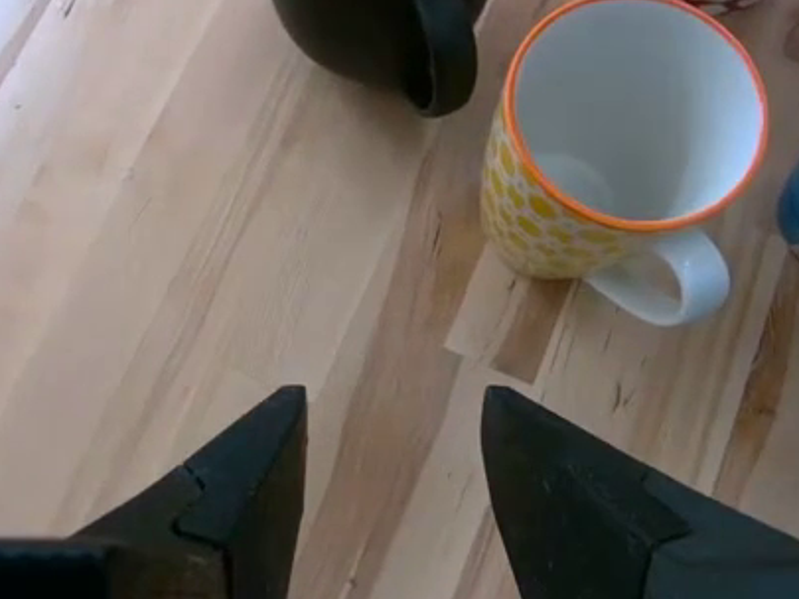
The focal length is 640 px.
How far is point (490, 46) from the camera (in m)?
0.33
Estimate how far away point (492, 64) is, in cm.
32.6
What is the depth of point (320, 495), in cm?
28.6
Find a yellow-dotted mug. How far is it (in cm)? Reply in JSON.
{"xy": [628, 133], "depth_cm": 26.8}
